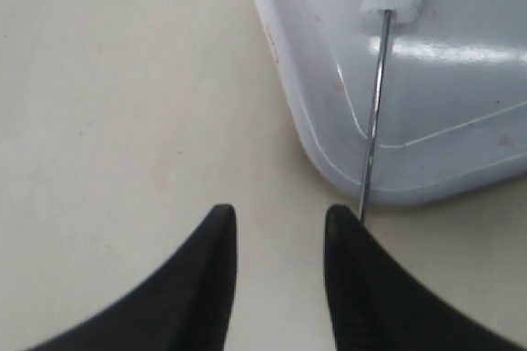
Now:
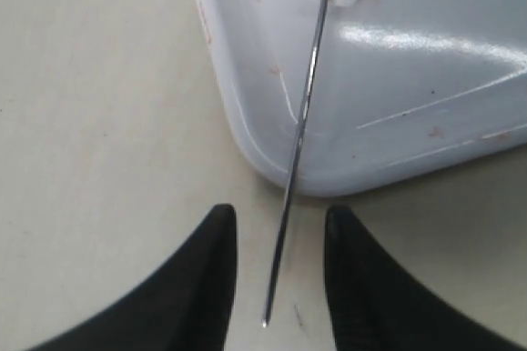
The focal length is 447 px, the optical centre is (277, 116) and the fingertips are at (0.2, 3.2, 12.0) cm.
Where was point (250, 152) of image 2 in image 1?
[322, 165]
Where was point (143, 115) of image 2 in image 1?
[214, 132]
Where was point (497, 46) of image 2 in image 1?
out of view
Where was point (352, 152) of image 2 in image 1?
[423, 163]
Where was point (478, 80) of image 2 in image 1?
out of view
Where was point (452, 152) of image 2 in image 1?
[524, 159]
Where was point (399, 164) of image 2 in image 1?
[471, 172]
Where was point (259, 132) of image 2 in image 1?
[330, 146]
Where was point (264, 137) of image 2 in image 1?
[335, 151]
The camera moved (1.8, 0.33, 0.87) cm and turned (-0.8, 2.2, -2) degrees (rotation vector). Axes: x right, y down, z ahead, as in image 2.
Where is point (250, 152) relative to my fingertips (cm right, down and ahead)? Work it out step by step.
In image 1: (322, 165)
Lens distortion: small
With the camera's turn undone = (322, 165) rotated by (0.8, -2.2, 2) degrees = (303, 160)
Shift in x = 303 - 250 = 53 px
Pixels from centre = 303 - 277 = 26 px
Depth = (focal length · move right - pixels from centre · move ahead) / shift = (447 · 1.8 - 26 · 0.87) / 53 = (804.6 - 22.62) / 53 = 781.98 / 53 = 14.8 cm
Right of the camera = (x - centre x) · depth / focal length = (250 - 277) · 14.8 / 447 = -0.9 cm
Down from the camera = (y - centre y) · depth / focal length = (152 - 116) · 14.8 / 447 = 1.2 cm
Offset = (right, down, depth) - fingertips = (-0.9, 1.2, 14.8) - (0.2, 3.2, 12.0) = (-1.1, -2.0, 2.8) cm
If I closed now, would that point be between the fingertips? no
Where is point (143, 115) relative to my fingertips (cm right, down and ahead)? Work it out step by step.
In image 1: (214, 132)
Lens distortion: small
With the camera's turn undone = (214, 132) rotated by (0.8, -2.2, 2) degrees = (196, 123)
Shift in x = 196 - 143 = 53 px
Pixels from centre = 196 - 277 = -81 px
Depth = (focal length · move right - pixels from centre · move ahead) / shift = (447 · 1.8 - (-81) · 0.87) / 53 = (804.6 - (-70.47)) / 53 = 875.07 / 53 = 16.5 cm
Right of the camera = (x - centre x) · depth / focal length = (143 - 277) · 16.5 / 447 = -4.9 cm
Down from the camera = (y - centre y) · depth / focal length = (115 - 116) · 16.5 / 447 = 0.0 cm
Offset = (right, down, depth) - fingertips = (-4.9, 0.0, 16.5) - (0.2, 3.2, 12.0) = (-5.1, -3.2, 4.5) cm
If I closed now, would that point be between the fingertips? no
